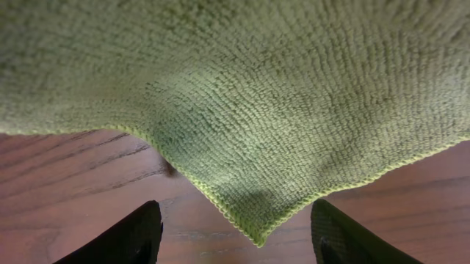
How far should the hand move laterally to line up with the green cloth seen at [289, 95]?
Right: 0.017 m
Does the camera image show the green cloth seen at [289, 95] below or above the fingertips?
Above
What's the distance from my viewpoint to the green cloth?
About 0.072 m
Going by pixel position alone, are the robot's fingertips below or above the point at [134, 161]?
Below
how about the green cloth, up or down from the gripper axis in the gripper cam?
Up
